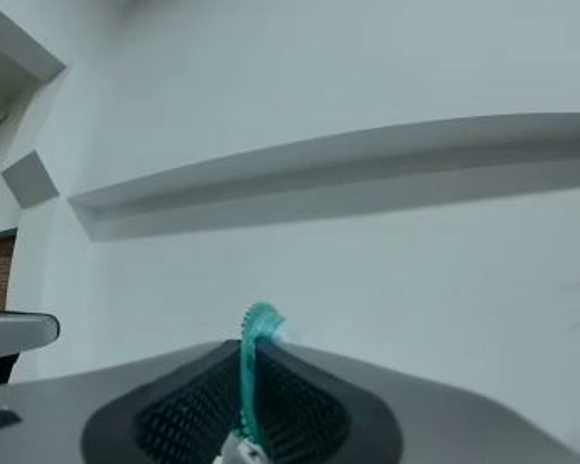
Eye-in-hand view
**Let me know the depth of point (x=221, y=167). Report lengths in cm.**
approximately 68 centimetres

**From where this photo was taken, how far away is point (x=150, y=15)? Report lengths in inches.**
approximately 40 inches

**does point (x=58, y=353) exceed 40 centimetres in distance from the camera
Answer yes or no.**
yes

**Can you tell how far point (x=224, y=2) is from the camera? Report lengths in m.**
approximately 0.86 metres

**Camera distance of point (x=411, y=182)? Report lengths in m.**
approximately 0.67 metres

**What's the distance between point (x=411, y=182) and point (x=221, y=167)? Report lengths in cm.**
approximately 52 centimetres

